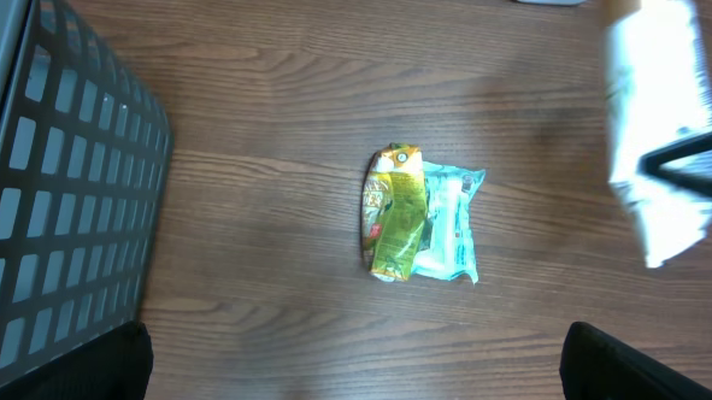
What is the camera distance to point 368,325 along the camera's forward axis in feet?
1.405

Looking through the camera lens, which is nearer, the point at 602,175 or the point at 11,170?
the point at 11,170

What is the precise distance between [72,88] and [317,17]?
291 millimetres

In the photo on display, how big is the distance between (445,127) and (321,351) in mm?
285

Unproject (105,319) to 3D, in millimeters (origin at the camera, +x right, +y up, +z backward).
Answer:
(-217, -104, -330)

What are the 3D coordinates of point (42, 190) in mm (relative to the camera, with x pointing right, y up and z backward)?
(-176, 5, -214)

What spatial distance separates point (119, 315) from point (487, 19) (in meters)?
0.500

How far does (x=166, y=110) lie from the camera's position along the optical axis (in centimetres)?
43.3

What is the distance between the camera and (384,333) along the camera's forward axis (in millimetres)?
429

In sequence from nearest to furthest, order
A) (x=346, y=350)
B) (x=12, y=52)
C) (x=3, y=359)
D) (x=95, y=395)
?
1. (x=95, y=395)
2. (x=12, y=52)
3. (x=3, y=359)
4. (x=346, y=350)

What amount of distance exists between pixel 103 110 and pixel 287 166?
0.199 metres

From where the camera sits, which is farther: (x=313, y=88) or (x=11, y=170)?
(x=313, y=88)

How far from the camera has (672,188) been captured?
11.35 inches

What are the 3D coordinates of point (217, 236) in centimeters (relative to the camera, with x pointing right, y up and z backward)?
(-15.3, -4.1, -42.7)

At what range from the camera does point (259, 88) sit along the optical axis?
0.439 meters

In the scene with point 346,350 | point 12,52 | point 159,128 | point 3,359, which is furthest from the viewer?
point 346,350

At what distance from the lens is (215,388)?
1.371 feet

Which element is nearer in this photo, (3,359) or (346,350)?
(3,359)

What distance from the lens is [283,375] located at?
422 millimetres

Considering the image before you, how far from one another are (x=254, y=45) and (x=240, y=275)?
0.848 ft

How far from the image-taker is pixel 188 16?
441 mm

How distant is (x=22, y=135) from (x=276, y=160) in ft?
0.844

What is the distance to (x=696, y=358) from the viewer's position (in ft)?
1.446
